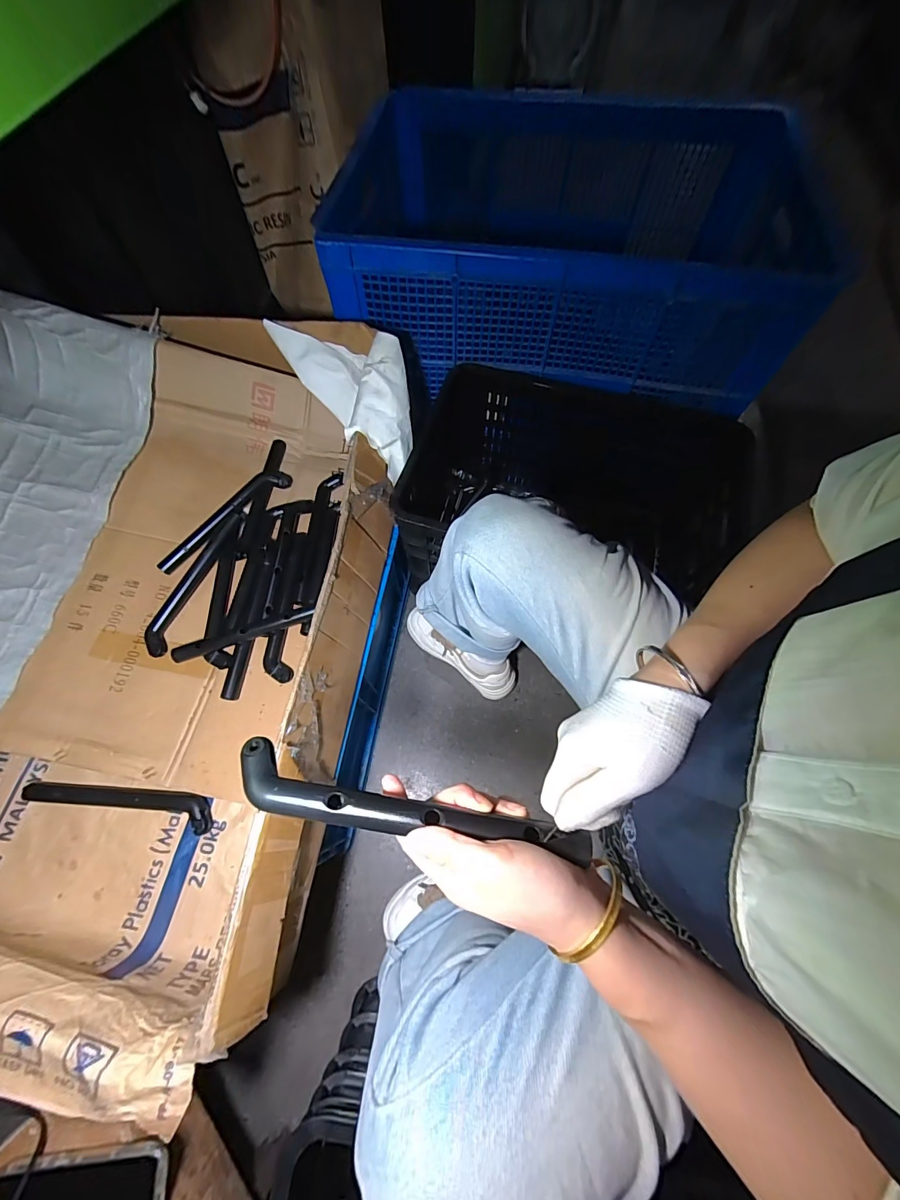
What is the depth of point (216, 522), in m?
0.683
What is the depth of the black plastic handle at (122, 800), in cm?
55.2
